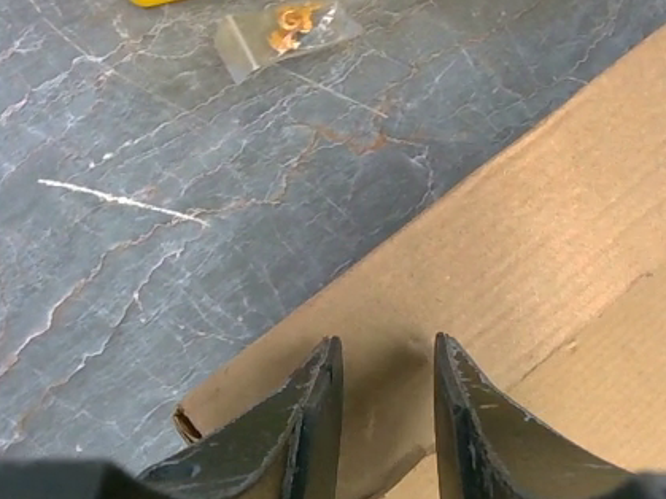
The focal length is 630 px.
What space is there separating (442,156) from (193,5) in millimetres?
129

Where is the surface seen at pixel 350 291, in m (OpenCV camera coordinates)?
(0.005, 0.011, 0.156)

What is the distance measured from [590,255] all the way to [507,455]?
0.096m

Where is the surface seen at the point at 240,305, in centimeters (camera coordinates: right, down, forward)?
(-3.6, 2.2, 24.9)

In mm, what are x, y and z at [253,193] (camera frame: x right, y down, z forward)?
(-32, -23, 263)

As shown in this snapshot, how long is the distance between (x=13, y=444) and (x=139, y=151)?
12.1cm

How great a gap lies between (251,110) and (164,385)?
0.119 m

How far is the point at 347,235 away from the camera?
0.258 meters

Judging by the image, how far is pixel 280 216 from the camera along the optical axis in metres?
0.260

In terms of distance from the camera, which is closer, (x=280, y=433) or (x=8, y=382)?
(x=280, y=433)

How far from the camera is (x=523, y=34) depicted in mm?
288

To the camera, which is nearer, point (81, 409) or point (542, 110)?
point (81, 409)

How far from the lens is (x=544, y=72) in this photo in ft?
0.926

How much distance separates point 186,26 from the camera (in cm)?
28.3

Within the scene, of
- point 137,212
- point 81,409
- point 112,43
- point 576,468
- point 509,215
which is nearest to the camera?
point 576,468

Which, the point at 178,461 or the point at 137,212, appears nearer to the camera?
the point at 178,461

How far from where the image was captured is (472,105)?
0.277 metres

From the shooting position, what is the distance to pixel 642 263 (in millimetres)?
159

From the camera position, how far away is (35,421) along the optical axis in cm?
23.6

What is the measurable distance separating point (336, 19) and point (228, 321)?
14.1 cm

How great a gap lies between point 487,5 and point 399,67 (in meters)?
0.055

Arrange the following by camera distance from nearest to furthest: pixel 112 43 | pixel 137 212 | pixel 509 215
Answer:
pixel 509 215 < pixel 137 212 < pixel 112 43

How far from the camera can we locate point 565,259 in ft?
0.524
